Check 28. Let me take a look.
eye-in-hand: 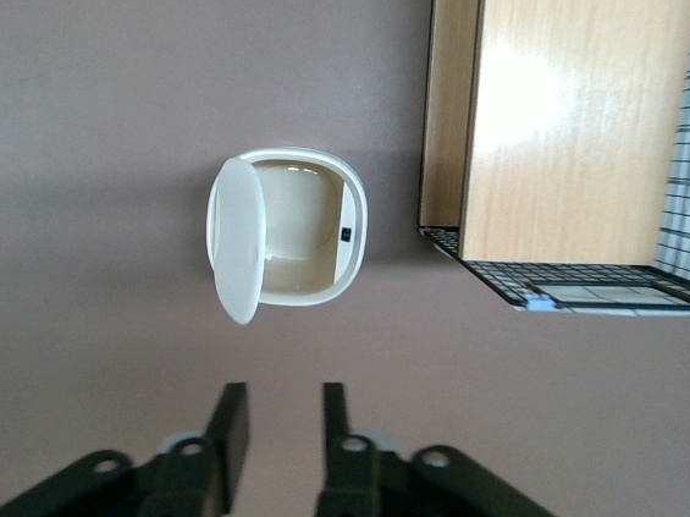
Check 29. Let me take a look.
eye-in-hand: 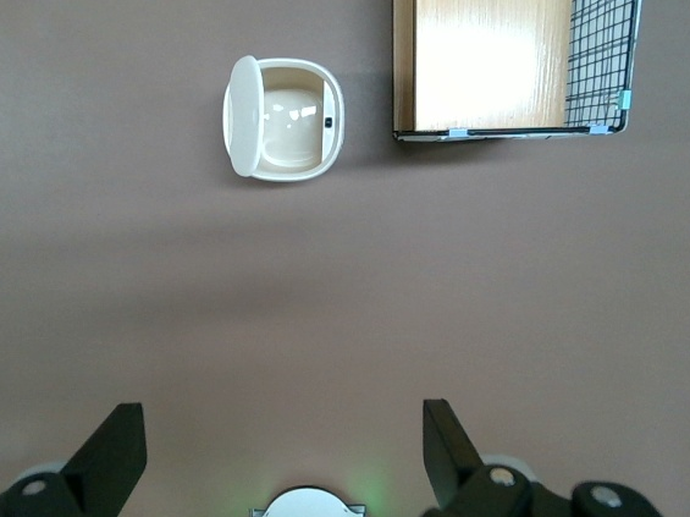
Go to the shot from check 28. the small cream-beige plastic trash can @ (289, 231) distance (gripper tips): 36 cm
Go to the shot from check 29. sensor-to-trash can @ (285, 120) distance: 51 cm
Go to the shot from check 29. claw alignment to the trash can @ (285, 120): 3 cm to the left, then 13 cm up
